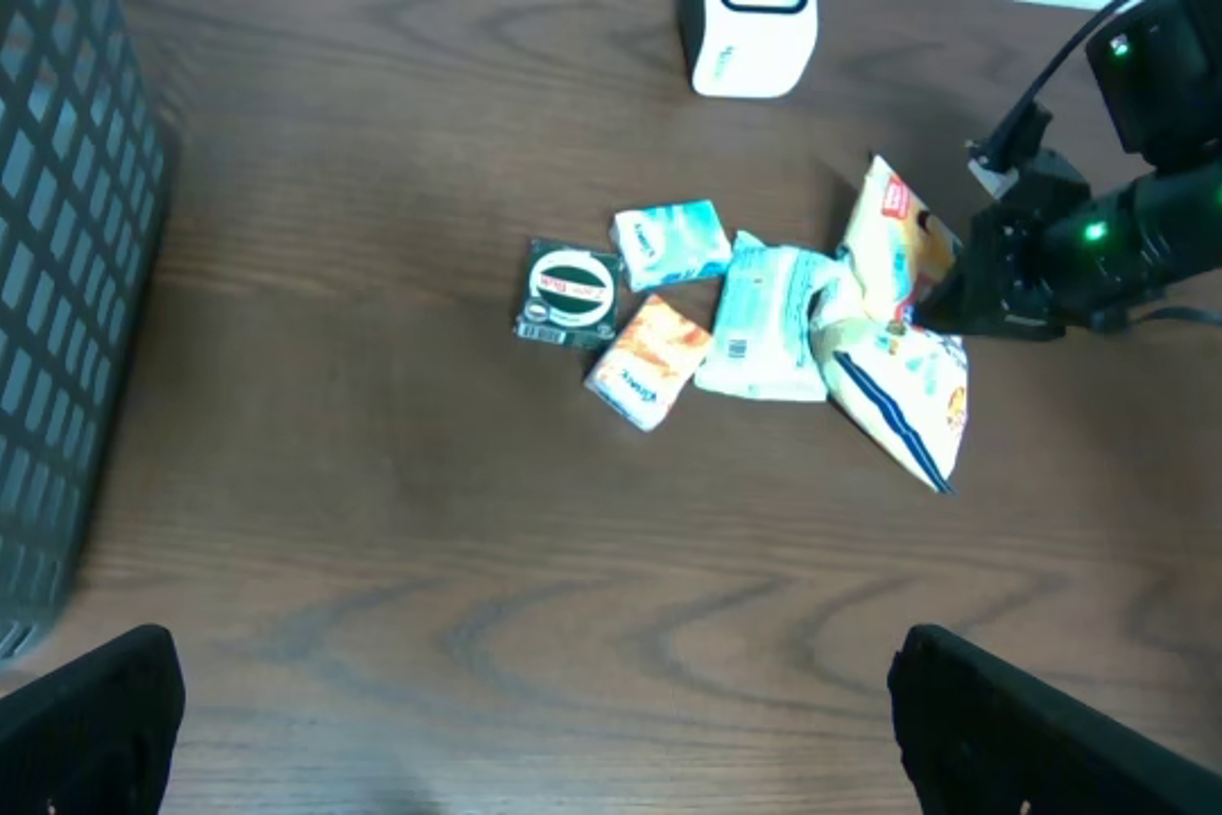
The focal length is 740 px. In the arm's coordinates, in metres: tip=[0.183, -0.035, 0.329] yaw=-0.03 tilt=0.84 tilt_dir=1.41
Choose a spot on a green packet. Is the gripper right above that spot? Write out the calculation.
Green packet: pixel (566, 313)
Where the gripper would land: (437, 688)
Offset right in the image ≈ 0.069 m
Offset up in the image ≈ 0.227 m
Image right, in the arm's axes = (cos(yaw), sin(yaw)) = (cos(-0.03), sin(-0.03)) = (1.000, -0.030)
Image up, in the arm's axes = (-sin(yaw), cos(yaw)) = (0.030, 1.000)
Move = offset right * image right + offset up * image up = 0.069 * (1.000, -0.030) + 0.227 * (0.030, 1.000) = (0.076, 0.225) m
Goal = tip + move = (0.183, -0.035) + (0.076, 0.225) = (0.259, 0.190) m
Length of the move = sqrt(0.076^2 + 0.225^2) = 0.237 m
Lined up (within 0.02 m)? 0.237 >= 0.02, so no
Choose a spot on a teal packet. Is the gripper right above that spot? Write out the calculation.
Teal packet: pixel (673, 245)
Where the gripper would land: (437, 688)
Offset right in the image ≈ 0.141 m
Offset up in the image ≈ 0.280 m
Image right, in the arm's axes = (cos(yaw), sin(yaw)) = (cos(-0.03), sin(-0.03)) = (1.000, -0.030)
Image up, in the arm's axes = (-sin(yaw), cos(yaw)) = (0.030, 1.000)
Move = offset right * image right + offset up * image up = 0.141 * (1.000, -0.030) + 0.280 * (0.030, 1.000) = (0.149, 0.276) m
Goal = tip + move = (0.183, -0.035) + (0.149, 0.276) = (0.332, 0.241) m
Length of the move = sqrt(0.149^2 + 0.276^2) = 0.314 m
Lined up (within 0.02 m)? 0.314 >= 0.02, so no
